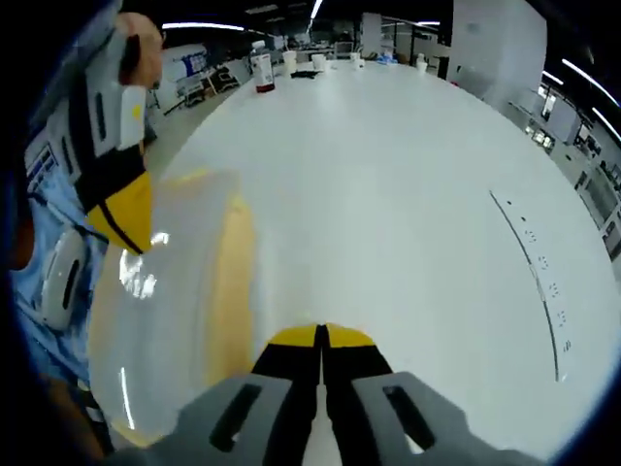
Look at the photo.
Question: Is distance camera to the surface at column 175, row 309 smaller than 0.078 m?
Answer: no

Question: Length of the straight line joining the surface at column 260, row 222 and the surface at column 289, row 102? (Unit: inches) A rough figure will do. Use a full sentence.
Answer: The distance from the surface at column 260, row 222 to the surface at column 289, row 102 is 16 in.

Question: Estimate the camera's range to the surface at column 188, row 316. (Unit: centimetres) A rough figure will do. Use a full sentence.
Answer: The z-distance from the camera to the surface at column 188, row 316 is 15 cm.

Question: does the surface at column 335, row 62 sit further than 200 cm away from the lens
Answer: no

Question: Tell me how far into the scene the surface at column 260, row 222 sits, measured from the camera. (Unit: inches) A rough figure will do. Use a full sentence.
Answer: The z-distance from the camera to the surface at column 260, row 222 is 8 in.

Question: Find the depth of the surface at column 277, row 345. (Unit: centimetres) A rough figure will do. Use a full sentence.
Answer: The range from the camera to the surface at column 277, row 345 is 8 cm.

